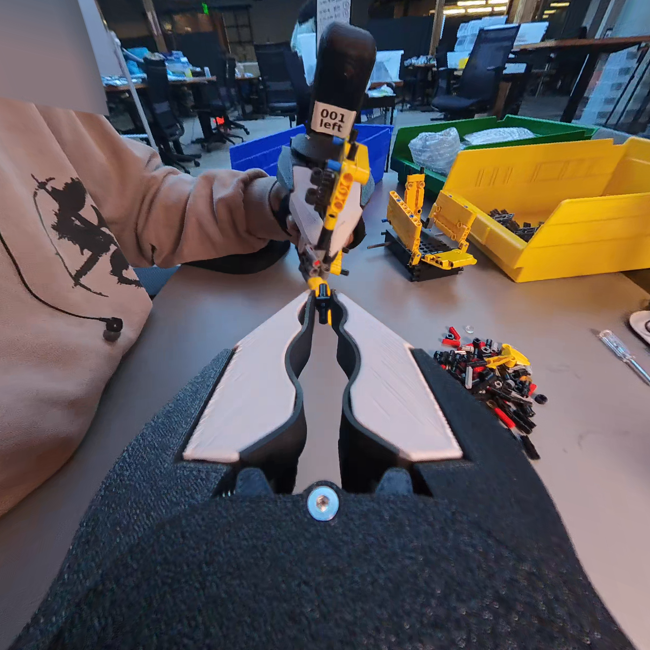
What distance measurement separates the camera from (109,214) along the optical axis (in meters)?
0.338

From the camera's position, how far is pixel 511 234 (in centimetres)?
32.1

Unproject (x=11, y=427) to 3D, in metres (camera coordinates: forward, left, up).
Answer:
(0.172, 0.188, -0.061)

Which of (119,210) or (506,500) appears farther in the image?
(119,210)

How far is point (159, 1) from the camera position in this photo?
4748 mm

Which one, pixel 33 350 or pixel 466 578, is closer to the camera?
pixel 466 578

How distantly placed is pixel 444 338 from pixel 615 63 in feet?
21.356

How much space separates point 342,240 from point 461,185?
0.336 metres

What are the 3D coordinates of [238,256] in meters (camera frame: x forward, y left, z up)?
(0.385, 0.117, 0.094)

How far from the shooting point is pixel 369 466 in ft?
0.241

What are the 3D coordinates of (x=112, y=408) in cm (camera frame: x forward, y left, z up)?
(23.7, 17.7, -7.0)

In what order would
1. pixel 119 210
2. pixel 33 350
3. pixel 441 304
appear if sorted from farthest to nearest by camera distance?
pixel 119 210 → pixel 441 304 → pixel 33 350

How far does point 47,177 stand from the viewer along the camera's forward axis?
0.253 m

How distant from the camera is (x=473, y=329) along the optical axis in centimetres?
28.5

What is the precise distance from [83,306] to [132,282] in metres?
0.064

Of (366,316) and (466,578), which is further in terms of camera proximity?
(366,316)

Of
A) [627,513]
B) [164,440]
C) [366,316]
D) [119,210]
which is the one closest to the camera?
[164,440]

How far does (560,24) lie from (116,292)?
25.197 ft

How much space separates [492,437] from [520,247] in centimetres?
30.7

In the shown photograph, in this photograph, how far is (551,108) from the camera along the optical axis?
160.66 inches

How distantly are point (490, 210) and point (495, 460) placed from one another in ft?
1.707

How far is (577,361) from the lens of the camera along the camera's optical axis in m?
0.249

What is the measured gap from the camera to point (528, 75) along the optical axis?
2.872 meters
